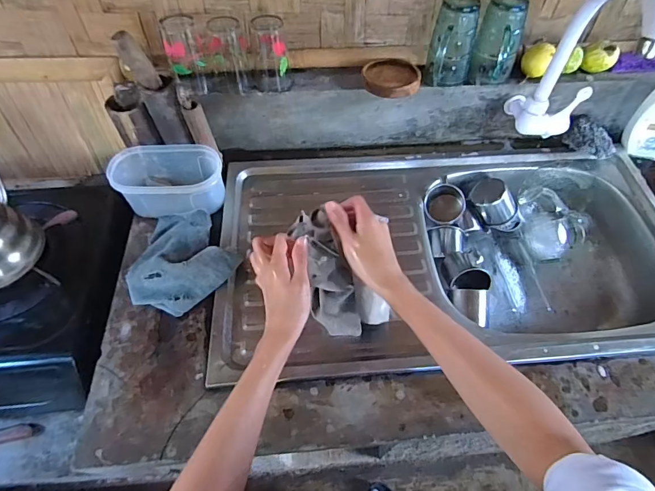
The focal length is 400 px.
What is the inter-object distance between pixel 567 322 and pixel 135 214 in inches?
29.85

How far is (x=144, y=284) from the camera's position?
1.919 feet

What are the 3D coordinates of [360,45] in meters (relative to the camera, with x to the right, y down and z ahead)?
(0.059, -0.350, 0.704)

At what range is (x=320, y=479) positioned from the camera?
1221 mm

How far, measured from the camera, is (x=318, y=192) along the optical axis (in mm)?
725

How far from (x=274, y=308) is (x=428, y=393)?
0.240 meters

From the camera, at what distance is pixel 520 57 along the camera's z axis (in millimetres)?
703

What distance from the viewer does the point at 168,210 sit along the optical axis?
26.54 inches

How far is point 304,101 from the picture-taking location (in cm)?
69.3

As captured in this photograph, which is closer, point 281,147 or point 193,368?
point 193,368

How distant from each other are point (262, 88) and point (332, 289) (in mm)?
369

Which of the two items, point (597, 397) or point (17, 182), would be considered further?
point (17, 182)

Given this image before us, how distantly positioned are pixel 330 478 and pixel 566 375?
93.0cm

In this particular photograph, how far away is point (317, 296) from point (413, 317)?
201 millimetres

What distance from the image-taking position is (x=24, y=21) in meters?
0.643

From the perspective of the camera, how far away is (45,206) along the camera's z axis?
715 mm

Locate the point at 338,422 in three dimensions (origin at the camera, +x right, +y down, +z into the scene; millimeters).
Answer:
(14, 220, 500)

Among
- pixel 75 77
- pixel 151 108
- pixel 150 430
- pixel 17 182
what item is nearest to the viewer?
pixel 150 430

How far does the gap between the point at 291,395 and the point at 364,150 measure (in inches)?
18.74

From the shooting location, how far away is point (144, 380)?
538mm

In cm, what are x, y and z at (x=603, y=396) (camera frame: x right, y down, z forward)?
(36.3, 19.8, 51.4)

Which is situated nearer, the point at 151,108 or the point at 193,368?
the point at 193,368

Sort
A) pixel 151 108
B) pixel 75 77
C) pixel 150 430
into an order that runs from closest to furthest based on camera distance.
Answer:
pixel 150 430
pixel 151 108
pixel 75 77
